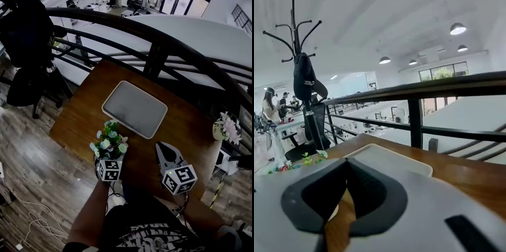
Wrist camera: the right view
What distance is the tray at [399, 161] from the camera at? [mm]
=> 409 millimetres.
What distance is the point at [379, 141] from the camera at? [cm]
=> 62.2 centimetres.
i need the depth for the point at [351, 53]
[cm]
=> 376.2 centimetres.
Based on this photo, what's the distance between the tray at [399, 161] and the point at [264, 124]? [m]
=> 2.372 metres.
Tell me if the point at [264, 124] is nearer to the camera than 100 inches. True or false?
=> True.
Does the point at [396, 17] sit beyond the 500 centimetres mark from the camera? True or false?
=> False.
